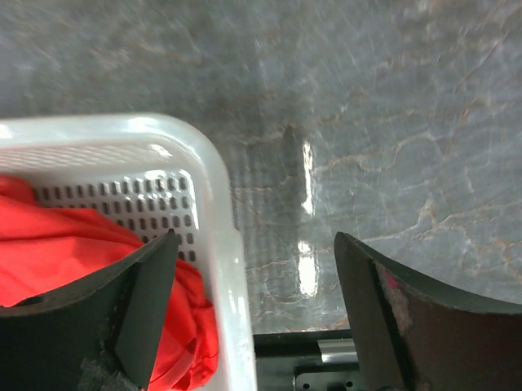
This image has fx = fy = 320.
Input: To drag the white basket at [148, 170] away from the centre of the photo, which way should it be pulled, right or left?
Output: left
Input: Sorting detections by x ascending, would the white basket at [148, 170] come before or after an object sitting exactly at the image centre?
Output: before
